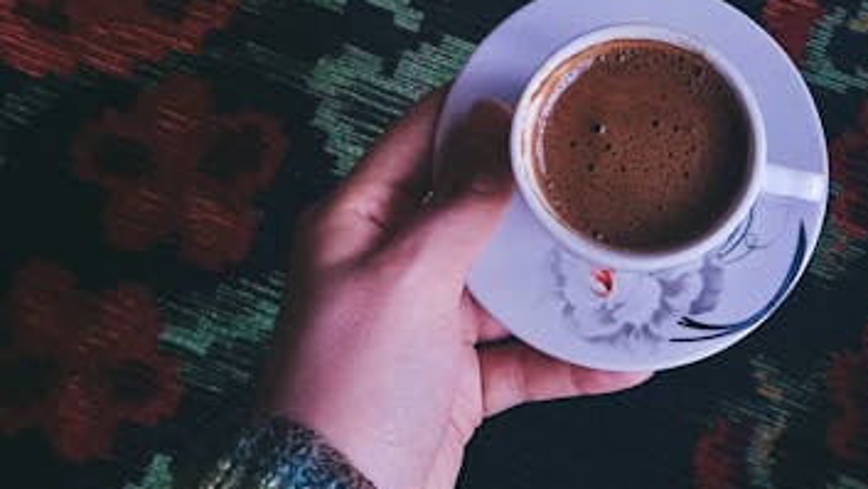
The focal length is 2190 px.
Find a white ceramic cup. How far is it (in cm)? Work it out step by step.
Pixel: (733, 210)
Edge pixels: (512, 121), (822, 197)
Apparent size = √((822 - 512)² + (197 - 121)²) = 319 px
Actual size ≈ 8.5 cm
Depth = focal length × actual size / apparent size = 2190 × 8.5 / 319 = 58.4 cm
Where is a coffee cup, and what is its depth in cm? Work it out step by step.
Pixel: (645, 148)
Edge pixels: (515, 114), (824, 192)
Apparent size = √((824 - 515)² + (192 - 114)²) = 319 px
Actual size ≈ 8.7 cm
Depth = focal length × actual size / apparent size = 2190 × 8.7 / 319 = 59.7 cm
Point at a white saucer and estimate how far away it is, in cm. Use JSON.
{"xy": [640, 298], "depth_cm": 59.9}
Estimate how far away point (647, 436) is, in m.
0.685
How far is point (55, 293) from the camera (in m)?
0.700
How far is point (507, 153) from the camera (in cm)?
59.4
